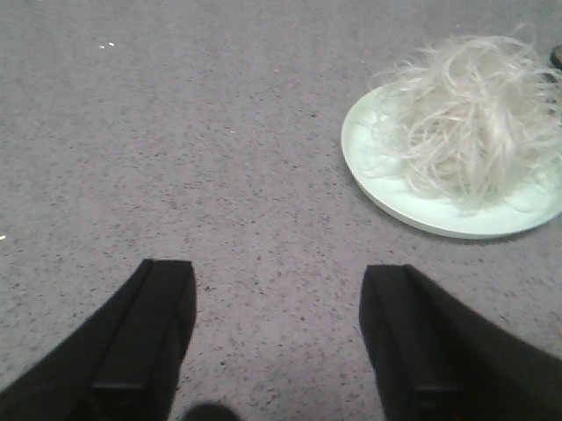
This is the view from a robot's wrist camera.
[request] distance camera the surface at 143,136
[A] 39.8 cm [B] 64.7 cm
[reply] A
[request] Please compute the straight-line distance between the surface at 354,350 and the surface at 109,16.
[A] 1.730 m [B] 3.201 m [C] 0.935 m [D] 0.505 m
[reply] D
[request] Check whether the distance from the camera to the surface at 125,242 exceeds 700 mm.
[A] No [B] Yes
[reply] A
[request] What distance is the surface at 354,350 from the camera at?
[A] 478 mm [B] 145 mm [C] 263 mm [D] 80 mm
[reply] C
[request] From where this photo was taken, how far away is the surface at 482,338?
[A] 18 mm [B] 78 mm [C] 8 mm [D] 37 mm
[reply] B
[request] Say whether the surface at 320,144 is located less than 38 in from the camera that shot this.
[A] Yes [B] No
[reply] A
